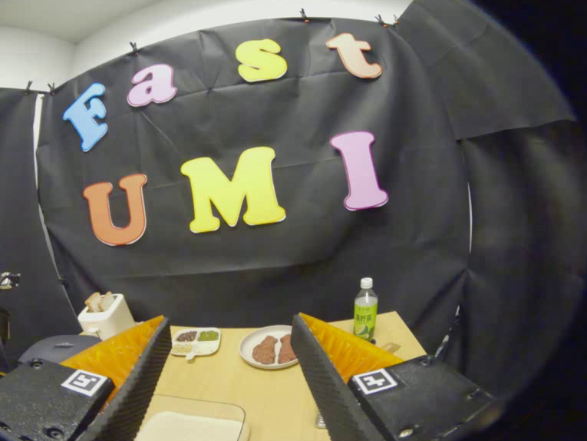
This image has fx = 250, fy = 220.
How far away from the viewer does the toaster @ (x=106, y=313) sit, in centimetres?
Approx. 53.1cm
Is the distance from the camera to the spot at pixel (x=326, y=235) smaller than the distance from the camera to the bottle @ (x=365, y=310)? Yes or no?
No
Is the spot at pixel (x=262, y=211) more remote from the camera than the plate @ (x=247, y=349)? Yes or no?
Yes
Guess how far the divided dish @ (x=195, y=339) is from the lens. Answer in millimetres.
Approx. 656mm
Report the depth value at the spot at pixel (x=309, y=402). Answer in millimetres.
Approx. 400mm
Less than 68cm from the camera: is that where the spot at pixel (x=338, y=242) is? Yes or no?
No
